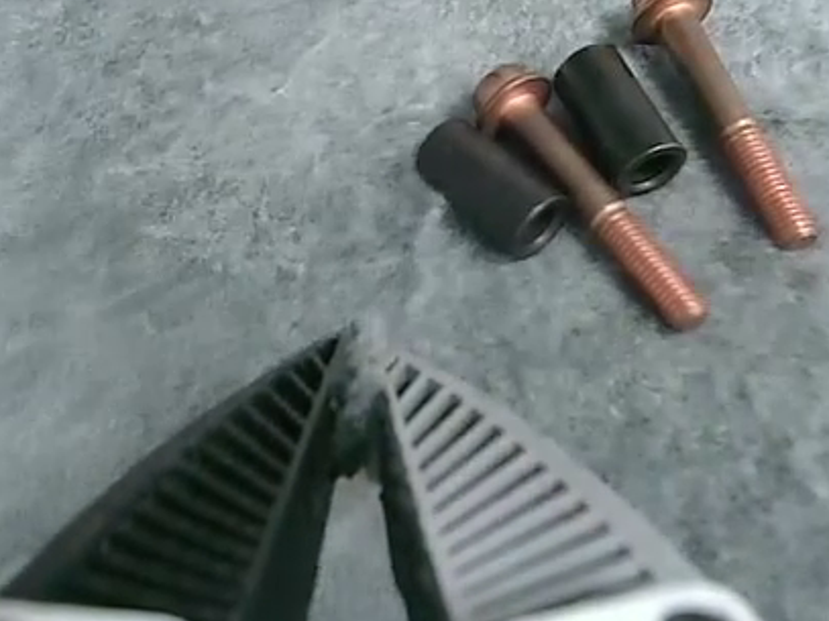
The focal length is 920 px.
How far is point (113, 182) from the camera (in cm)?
24.9
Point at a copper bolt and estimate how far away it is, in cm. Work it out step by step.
Location: (512, 94)
Edges: (487, 75), (708, 308)
Apparent size = √((708 − 487)² + (308 − 75)²) = 321 px
Actual size ≈ 7.4 cm
Depth = focal length × actual size ÷ apparent size = 920 × 7.4 ÷ 321 = 21.2 cm
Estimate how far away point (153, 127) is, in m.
0.256
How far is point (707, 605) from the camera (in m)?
0.076
